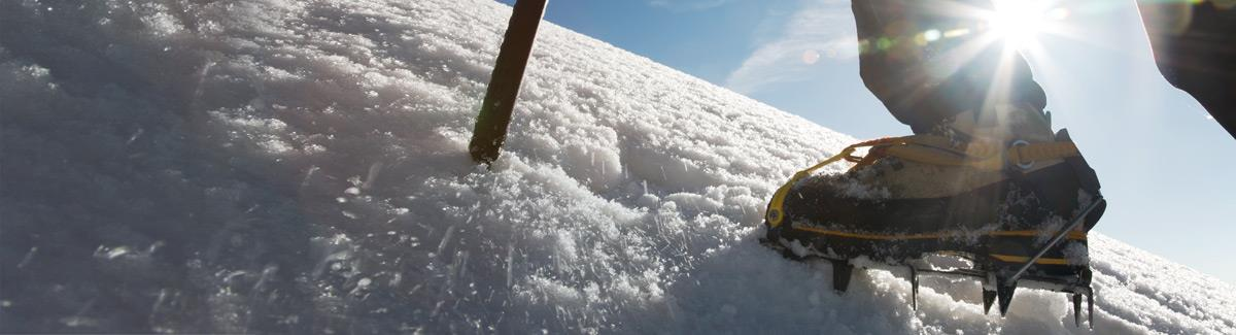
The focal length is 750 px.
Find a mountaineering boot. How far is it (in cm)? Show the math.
Pixel: (950, 198)
Opposite edges: (766, 212), (1098, 188)
Span in the image = √((1098 − 766)² + (212 − 188)²) = 333 px
Physical span ≈ 31.0 cm
Distance = focal length × physical span / span in the image = 750 × 31.0 / 333 = 69.8 cm
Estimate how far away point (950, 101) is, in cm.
74.1
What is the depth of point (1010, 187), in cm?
68.7
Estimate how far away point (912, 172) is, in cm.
72.0
